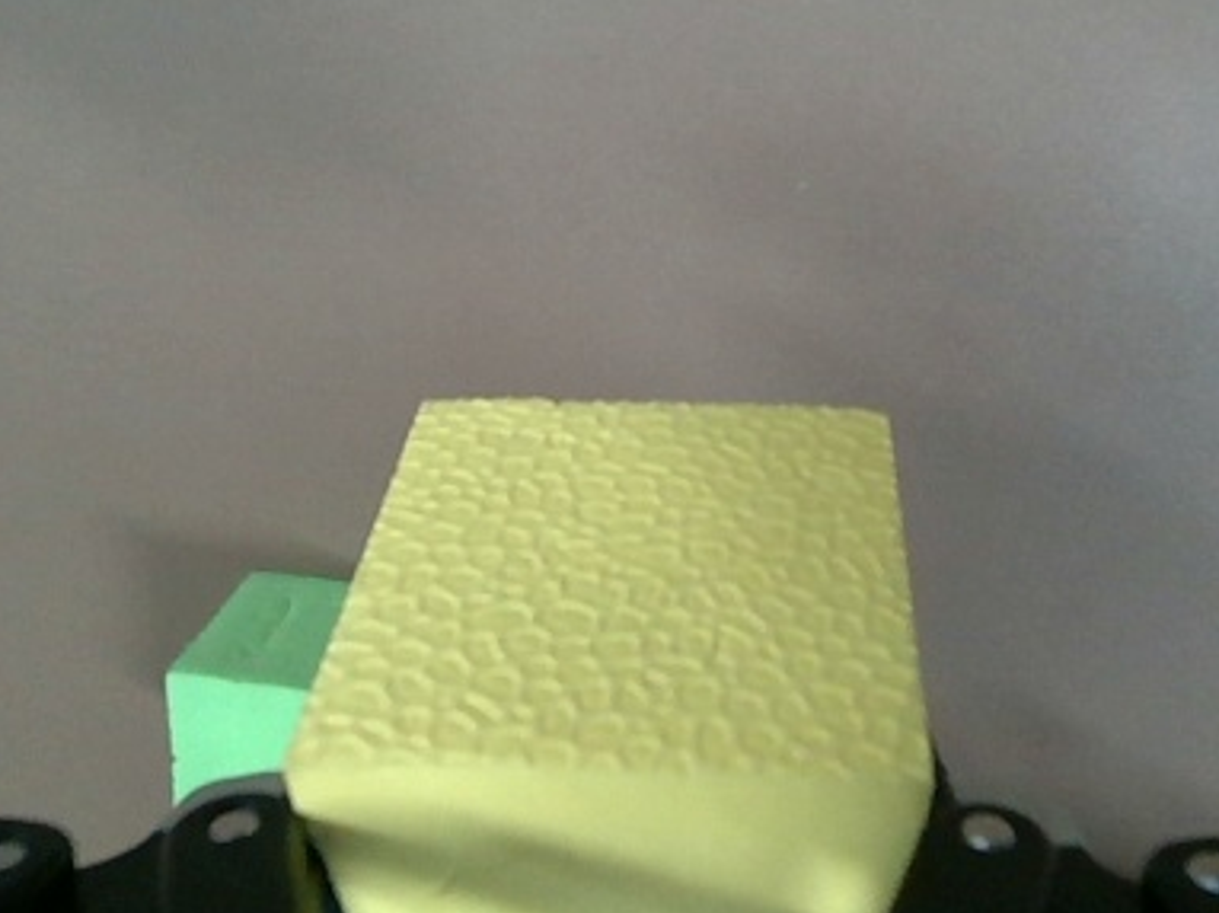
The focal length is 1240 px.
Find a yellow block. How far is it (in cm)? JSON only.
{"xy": [607, 770], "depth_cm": 11.1}
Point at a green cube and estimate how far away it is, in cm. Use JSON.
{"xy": [240, 681], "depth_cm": 34.0}
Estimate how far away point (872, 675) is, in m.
0.121
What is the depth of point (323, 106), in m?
0.354
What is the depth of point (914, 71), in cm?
34.6
